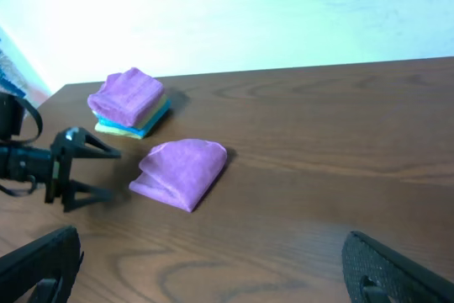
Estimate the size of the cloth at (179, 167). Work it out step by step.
Physical span ≈ 13.0 cm
Endpoints: (163, 202), (193, 139)
Span in pixels = √((193 − 163)² + (202 − 139)²) = 70 px
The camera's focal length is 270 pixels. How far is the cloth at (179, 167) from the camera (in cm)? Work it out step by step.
Distance = focal length × physical span / span in pixels = 270 × 13.0 / 70 = 50.1 cm
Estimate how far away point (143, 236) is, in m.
0.456
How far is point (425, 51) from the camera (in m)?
0.578
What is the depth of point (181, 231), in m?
0.443
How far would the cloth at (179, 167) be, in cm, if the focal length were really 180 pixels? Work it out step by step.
Distance = focal length × physical span / span in pixels = 180 × 13.0 / 70 = 33.4 cm
